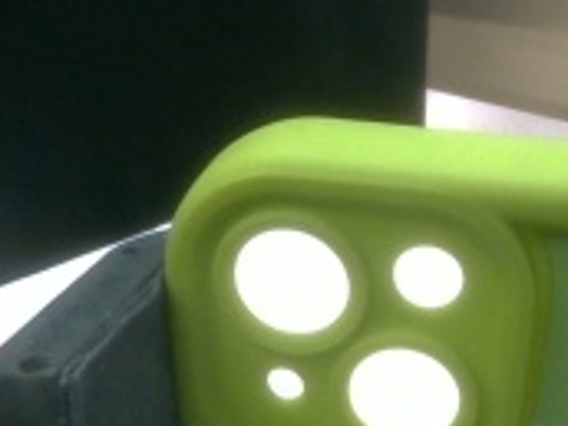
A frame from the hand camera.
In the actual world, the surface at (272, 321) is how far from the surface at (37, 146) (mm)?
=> 1047 millimeters
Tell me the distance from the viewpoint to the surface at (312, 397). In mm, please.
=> 75 millimeters
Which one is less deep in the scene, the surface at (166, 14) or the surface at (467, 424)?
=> The surface at (467, 424)
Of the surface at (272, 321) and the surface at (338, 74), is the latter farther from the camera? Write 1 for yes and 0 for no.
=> 1
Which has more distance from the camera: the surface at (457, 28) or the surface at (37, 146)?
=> The surface at (457, 28)
